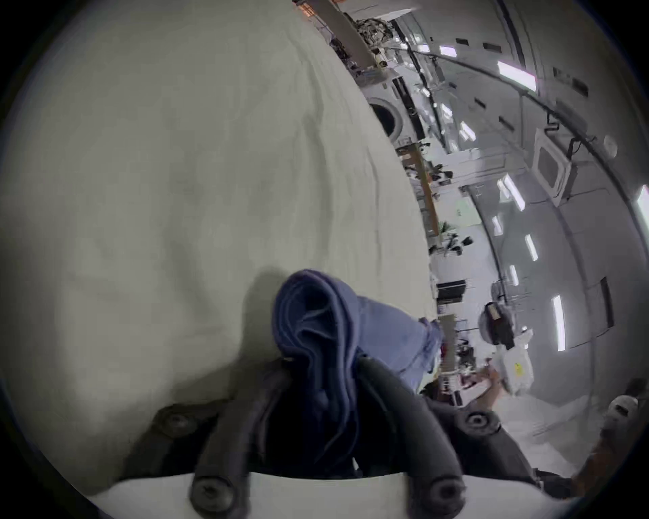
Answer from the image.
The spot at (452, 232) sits 4.00 meters from the camera.
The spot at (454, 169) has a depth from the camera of 5.34 meters.
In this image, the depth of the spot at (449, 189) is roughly 5.97 meters.
